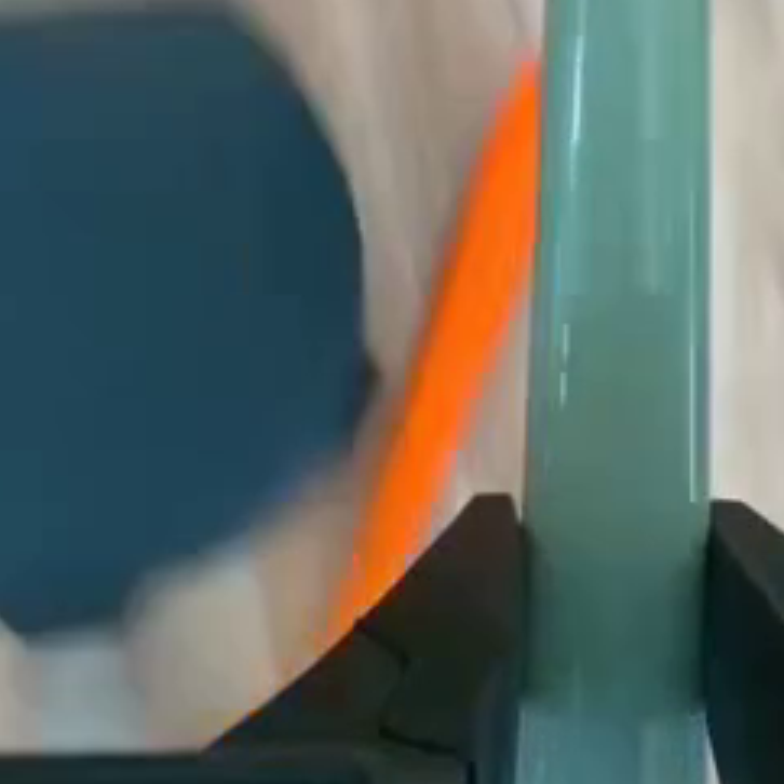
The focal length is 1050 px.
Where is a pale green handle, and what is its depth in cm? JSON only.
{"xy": [620, 322], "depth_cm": 9.1}
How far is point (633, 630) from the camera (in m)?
0.089
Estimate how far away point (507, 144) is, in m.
0.210
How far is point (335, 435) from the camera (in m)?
0.198
